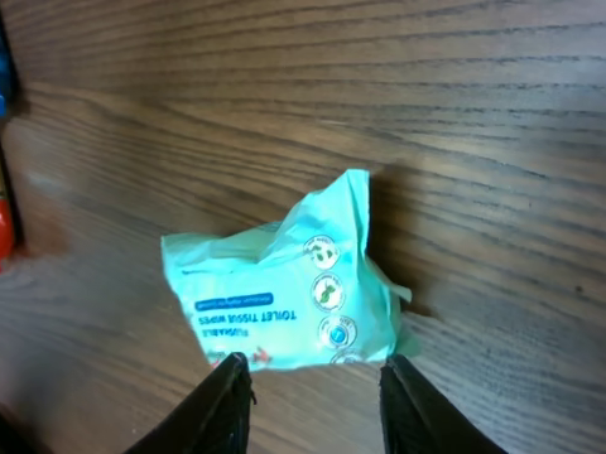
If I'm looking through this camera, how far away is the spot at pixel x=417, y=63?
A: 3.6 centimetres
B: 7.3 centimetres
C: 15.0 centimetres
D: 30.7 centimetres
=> C
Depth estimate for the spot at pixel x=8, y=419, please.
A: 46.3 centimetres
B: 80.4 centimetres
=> A
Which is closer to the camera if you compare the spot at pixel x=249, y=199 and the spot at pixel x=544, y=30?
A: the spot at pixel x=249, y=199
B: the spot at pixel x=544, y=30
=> B
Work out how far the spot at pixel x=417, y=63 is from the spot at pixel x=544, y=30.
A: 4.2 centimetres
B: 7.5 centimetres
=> A
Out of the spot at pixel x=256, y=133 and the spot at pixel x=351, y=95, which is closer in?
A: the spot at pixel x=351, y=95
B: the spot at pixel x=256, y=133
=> A
